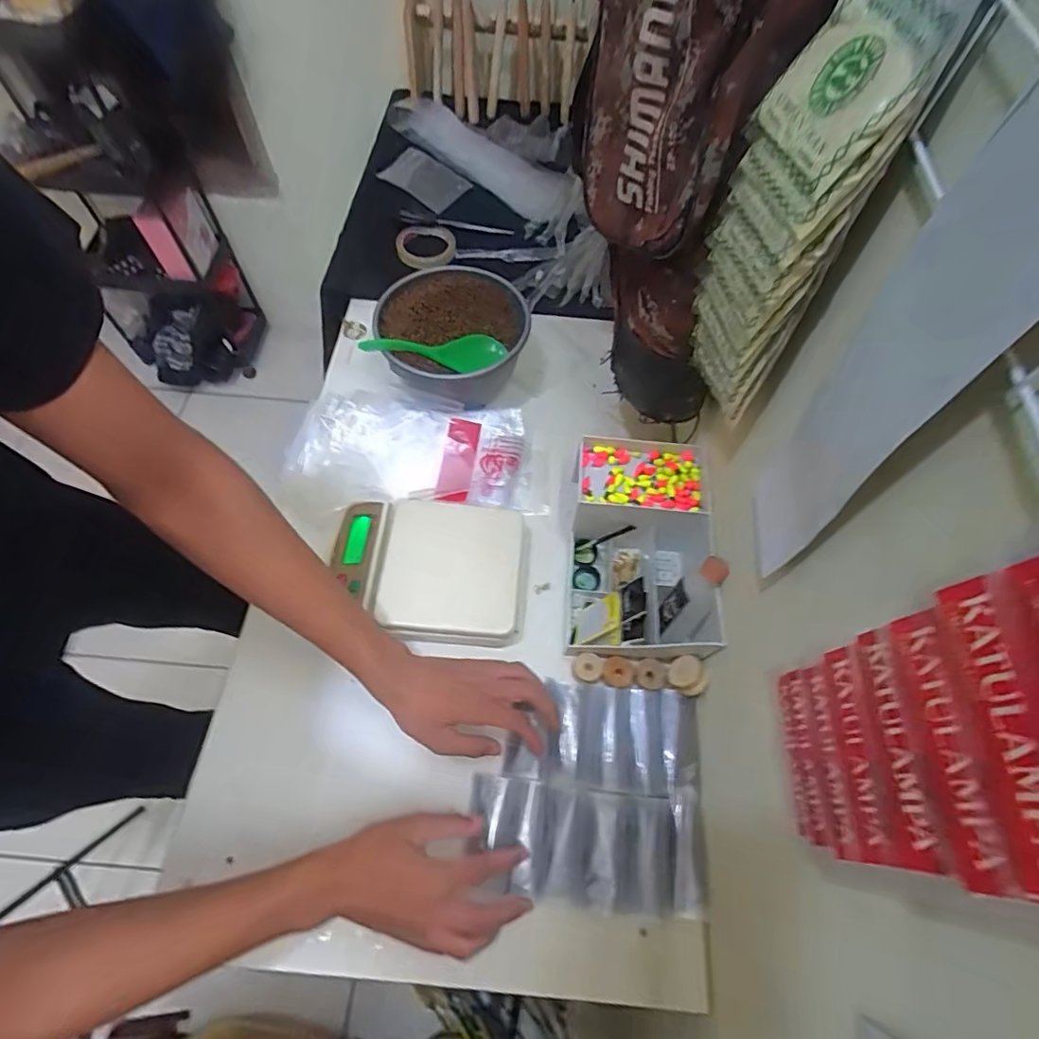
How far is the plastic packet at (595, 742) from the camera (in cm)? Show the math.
Edge pixels: (597, 684), (593, 786)
Physical size ≈ 10.4 cm
Size in pixels = √((597 - 593)² + (786 - 684)²) = 102 px
Focal length ≈ 530 px
Depth = focal length × physical size / size in pixels = 530 × 10.4 / 102 = 54.0 cm
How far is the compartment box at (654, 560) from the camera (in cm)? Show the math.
Edge pixels: (644, 440), (644, 658)
Physical size ≈ 24.6 cm
Size in pixels = 658 - 440 = 218 px
Depth = focal length × physical size / size in pixels = 530 × 24.6 / 218 = 59.8 cm
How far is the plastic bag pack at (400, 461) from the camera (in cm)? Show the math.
Edge pixels: (284, 468), (548, 471)
Physical size ≈ 33.6 cm
Size in pixels = √((548 - 284)² + (471 - 468)²) = 264 px
Depth = focal length × physical size / size in pixels = 530 × 33.6 / 264 = 67.5 cm
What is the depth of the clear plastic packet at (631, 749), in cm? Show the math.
Edge pixels: (628, 689), (635, 791)
Physical size ≈ 10.5 cm
Size in pixels = √((635 - 628)² + (791 - 689)²) = 102 px
Depth = focal length × physical size / size in pixels = 530 × 10.5 / 102 = 54.6 cm
